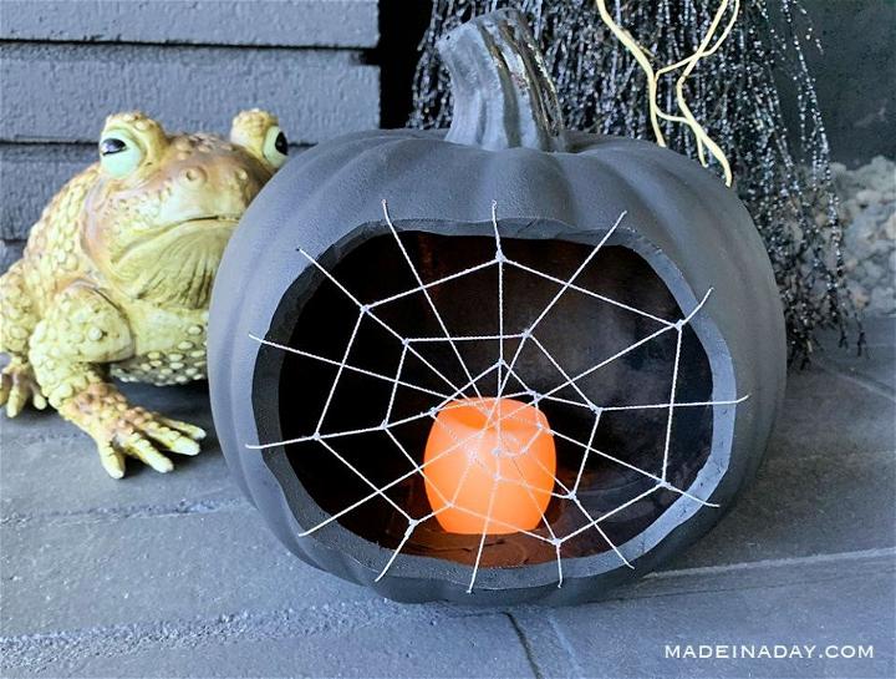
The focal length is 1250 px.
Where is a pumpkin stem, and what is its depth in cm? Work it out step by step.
Location: (500, 86)
Edge pixels: (472, 20), (528, 147)
Span in the image = sqrt((528 - 472)^2 + (147 - 20)^2) = 139 px
Actual span: about 5.9 cm
Distance = focal length * actual span / span in the image = 1250 * 5.9 / 139 = 53.1 cm
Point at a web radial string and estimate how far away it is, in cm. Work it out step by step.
Location: (500, 393)
Edge pixels: (254, 337), (743, 400)
Span in the image = sqrt((743 - 254)^2 + (400 - 337)^2) = 493 px
Actual span: about 21.2 cm
Distance = focal length * actual span / span in the image = 1250 * 21.2 / 493 = 53.8 cm
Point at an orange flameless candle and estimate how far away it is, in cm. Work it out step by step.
Location: (489, 466)
Edge pixels: (483, 532), (497, 399)
Span in the image = sqrt((497 - 483)^2 + (532 - 399)^2) = 134 px
Actual span: about 5.8 cm
Distance = focal length * actual span / span in the image = 1250 * 5.8 / 134 = 54.1 cm
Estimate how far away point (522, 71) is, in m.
0.53
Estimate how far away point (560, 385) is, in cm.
60.4
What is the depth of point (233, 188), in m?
0.63
